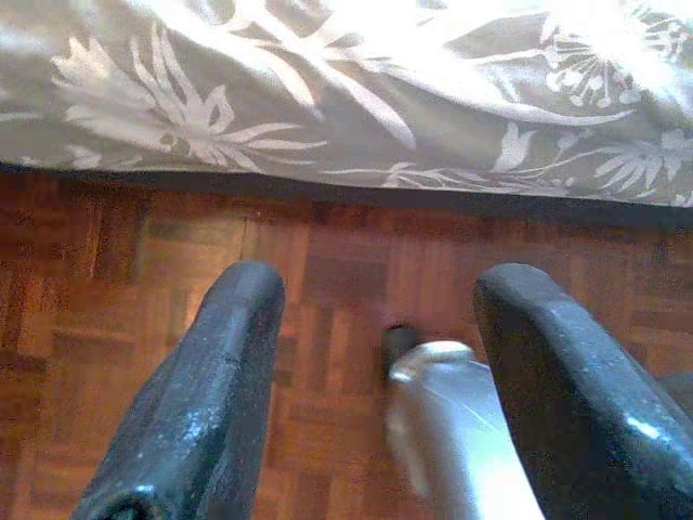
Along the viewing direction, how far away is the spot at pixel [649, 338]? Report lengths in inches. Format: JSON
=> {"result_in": 25.6}
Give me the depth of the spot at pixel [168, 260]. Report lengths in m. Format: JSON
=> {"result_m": 0.674}
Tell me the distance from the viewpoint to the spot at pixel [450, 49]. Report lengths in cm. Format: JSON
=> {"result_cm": 26.1}
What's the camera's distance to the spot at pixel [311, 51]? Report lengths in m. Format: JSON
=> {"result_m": 0.267}
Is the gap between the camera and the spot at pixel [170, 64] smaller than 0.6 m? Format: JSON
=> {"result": true}
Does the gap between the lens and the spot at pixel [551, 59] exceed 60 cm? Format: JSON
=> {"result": false}
